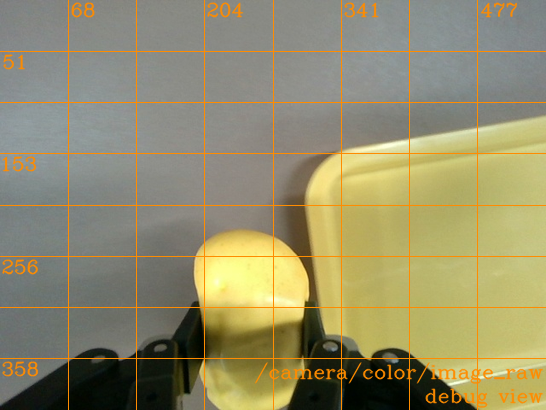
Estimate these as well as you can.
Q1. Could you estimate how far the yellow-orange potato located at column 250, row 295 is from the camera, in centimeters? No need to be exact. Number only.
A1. 13

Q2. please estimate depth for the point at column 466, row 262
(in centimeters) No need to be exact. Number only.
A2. 27

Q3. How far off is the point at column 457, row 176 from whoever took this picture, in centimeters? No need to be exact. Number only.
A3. 25

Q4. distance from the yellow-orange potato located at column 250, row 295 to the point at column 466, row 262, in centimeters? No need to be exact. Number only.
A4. 21

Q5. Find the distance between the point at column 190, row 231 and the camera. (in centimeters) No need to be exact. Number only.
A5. 24

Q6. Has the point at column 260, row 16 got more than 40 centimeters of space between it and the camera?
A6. nope

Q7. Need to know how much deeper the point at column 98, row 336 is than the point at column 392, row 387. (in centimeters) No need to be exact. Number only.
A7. 15

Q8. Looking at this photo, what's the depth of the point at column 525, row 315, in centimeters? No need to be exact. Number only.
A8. 28

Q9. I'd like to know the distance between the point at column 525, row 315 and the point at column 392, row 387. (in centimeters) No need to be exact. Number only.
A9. 26

